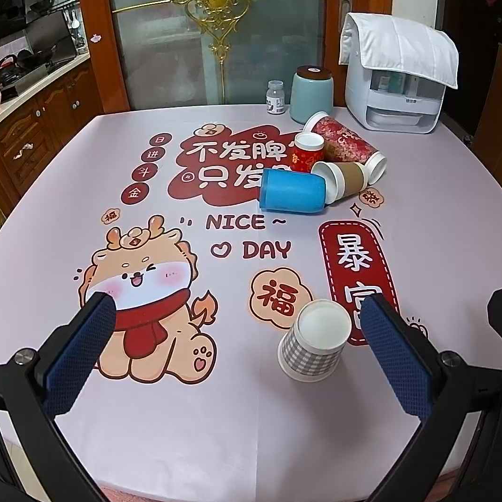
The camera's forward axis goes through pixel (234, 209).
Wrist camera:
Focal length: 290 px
Give the tiny white bottle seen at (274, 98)'s coordinates in the camera frame, in inches, with axes x right, y up, z backward.
4.1, 11.9, -28.4
